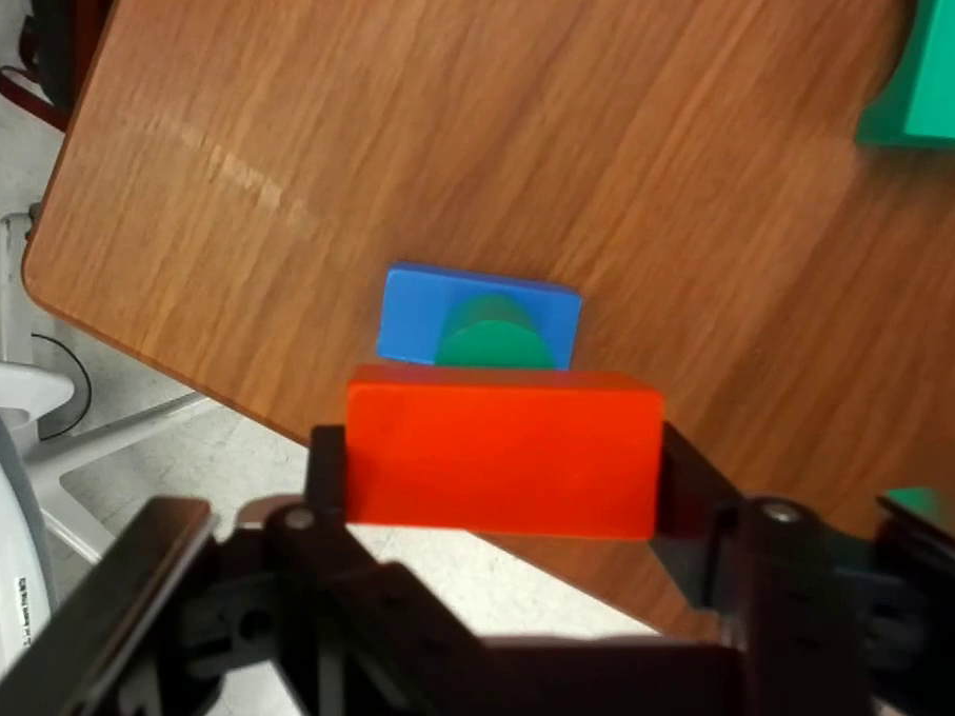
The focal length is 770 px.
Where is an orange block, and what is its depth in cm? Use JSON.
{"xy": [510, 451], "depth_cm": 14.7}
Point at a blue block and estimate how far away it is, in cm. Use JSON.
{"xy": [425, 287], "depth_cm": 23.1}
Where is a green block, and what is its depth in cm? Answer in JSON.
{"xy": [954, 103], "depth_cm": 20.1}
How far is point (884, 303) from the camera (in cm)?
23.8
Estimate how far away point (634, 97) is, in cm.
23.8
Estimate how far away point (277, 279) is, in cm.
26.8
